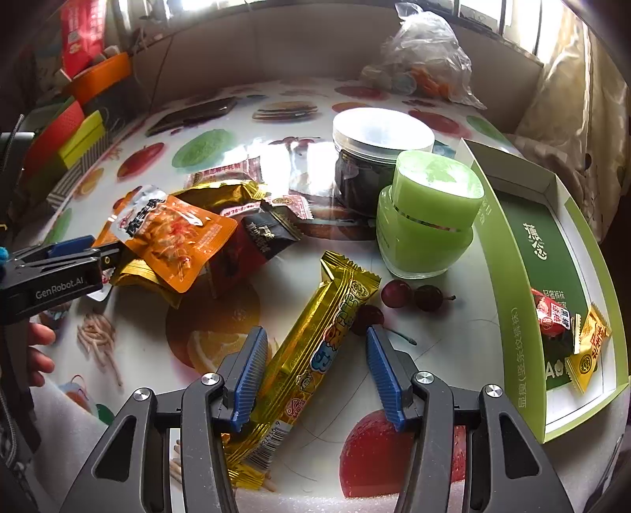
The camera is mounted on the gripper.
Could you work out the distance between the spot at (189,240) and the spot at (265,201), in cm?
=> Somewhere around 5.4 cm.
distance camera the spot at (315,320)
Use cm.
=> Somewhere near 10.9 cm.
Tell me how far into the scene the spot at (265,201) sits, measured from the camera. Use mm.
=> 148 mm or so.
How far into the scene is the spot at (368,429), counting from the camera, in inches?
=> Looks like 3.9 in.
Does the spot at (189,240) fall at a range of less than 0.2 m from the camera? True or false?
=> True.
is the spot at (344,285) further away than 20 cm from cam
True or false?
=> False.
